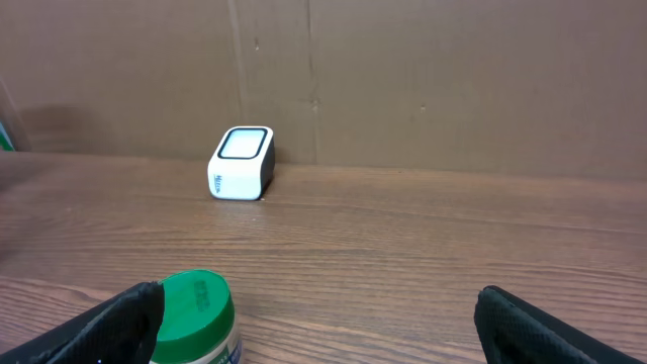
Sorting objects by depth in ascending order, with depth measured from the camera, which comes first, the scanner seen at (243, 165) or the jar seen at (197, 313)? Answer in JSON.
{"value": "the jar"}
If the gripper shifted slightly left, as seen from its camera, would its distance to the scanner seen at (243, 165) become smaller or larger? Answer in JSON.
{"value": "smaller"}
Switching sharp focus from the jar seen at (197, 313) to the scanner seen at (243, 165), should the focus distance move nearer or farther? Answer in JSON.
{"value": "farther"}
